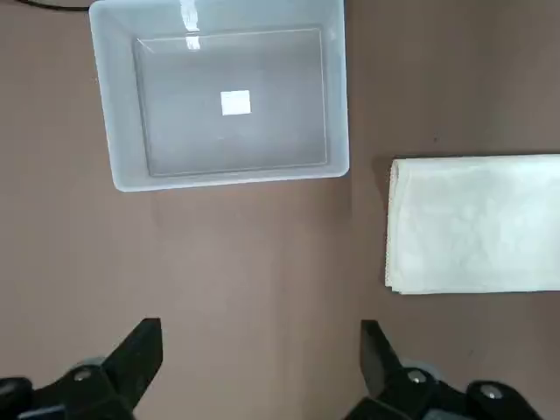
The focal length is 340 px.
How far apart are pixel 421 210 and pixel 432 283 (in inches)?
5.11

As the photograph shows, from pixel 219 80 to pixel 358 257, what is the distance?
14.63 inches

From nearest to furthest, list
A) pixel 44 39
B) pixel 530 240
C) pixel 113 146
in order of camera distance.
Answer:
1. pixel 113 146
2. pixel 44 39
3. pixel 530 240

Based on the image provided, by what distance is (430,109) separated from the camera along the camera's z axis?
1.801 feet

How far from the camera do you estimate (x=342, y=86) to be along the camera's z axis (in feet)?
1.454

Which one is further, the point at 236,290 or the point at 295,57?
the point at 236,290

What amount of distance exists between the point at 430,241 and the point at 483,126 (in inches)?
8.19

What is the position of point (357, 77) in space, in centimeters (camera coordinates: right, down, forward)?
(12.1, -22.0, 54.0)

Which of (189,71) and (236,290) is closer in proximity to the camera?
(189,71)

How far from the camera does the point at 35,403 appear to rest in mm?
94

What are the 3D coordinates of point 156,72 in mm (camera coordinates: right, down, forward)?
(-199, -227, 535)

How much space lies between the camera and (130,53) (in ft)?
1.708

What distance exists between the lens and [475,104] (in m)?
0.548

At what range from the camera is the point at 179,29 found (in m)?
0.520

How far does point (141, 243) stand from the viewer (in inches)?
22.59

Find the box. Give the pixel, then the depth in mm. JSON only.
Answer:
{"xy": [219, 179], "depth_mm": 477}

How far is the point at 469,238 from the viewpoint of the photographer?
0.572 meters

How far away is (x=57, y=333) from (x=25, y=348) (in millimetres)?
63
